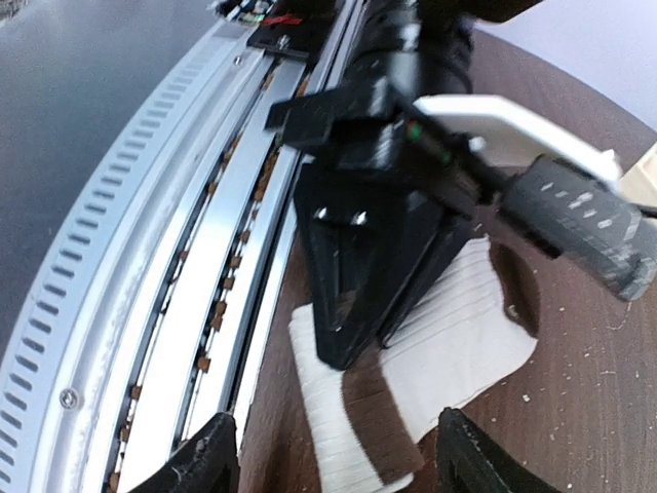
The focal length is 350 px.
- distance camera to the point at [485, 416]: 17 centimetres
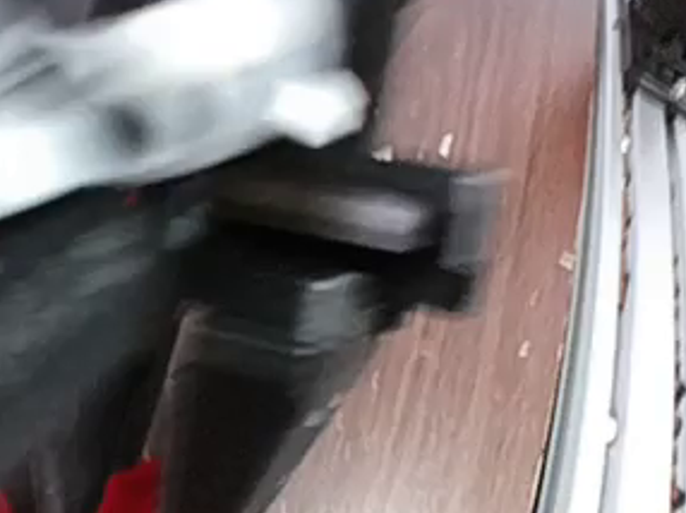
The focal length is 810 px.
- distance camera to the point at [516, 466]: 24 centimetres
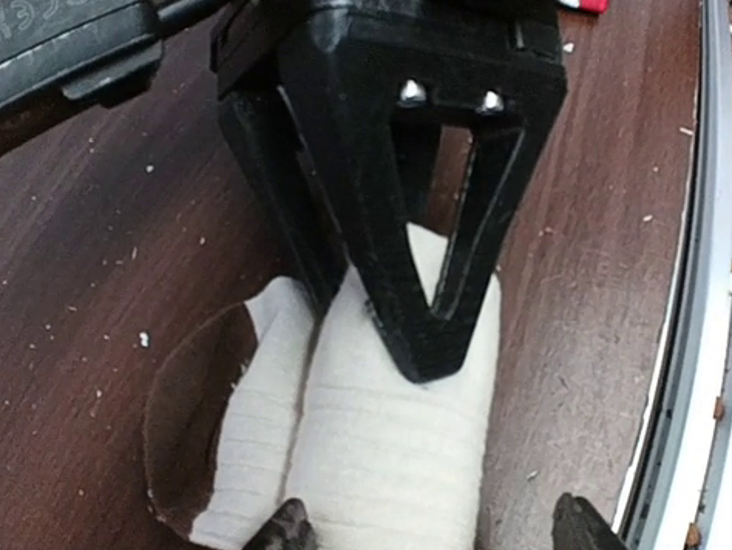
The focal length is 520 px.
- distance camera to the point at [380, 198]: 10 centimetres
